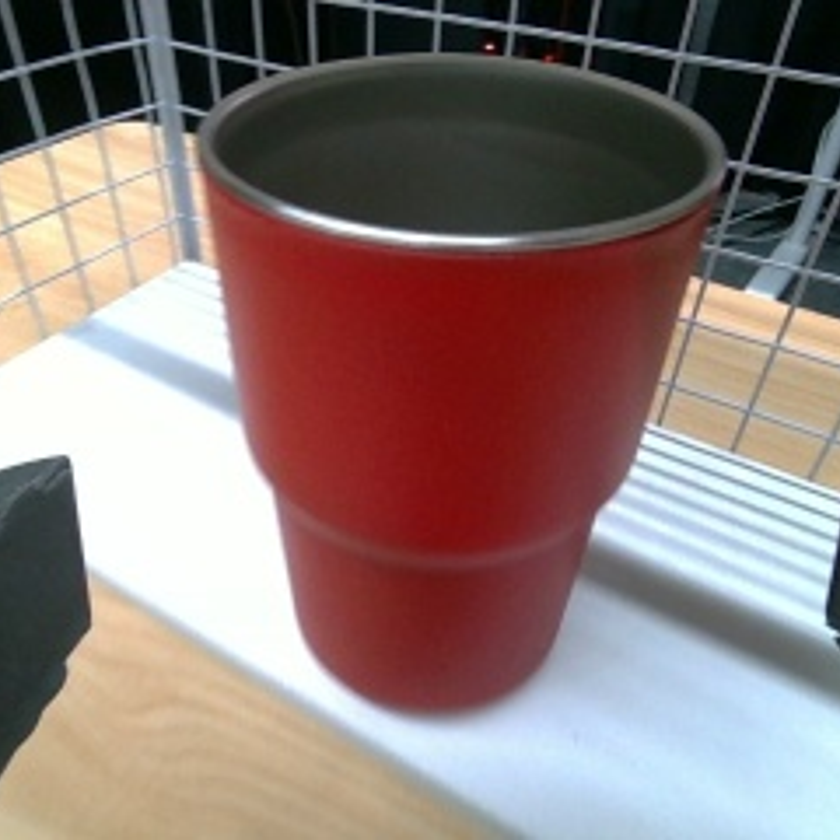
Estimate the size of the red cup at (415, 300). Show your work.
Actual size: about 14.1 cm
Endpoints: (308, 645), (491, 57)
Size in pixels = sqrt((491 - 308)^2 + (645 - 57)^2) = 616 px
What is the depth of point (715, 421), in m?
0.297
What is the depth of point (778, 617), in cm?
21.0
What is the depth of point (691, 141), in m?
0.127
